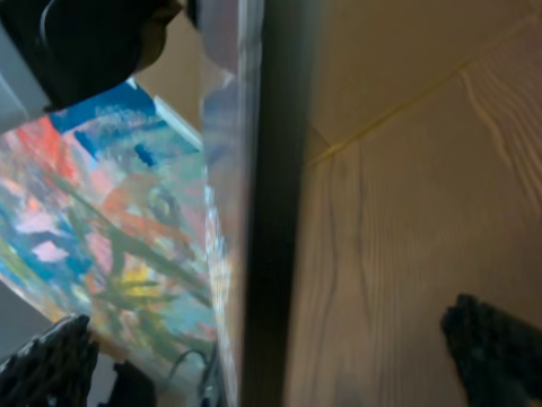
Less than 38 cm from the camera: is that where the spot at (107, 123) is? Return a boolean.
False
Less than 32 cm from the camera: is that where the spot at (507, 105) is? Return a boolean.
False
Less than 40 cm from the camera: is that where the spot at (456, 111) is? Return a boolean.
False
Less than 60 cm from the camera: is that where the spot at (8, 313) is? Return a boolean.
True
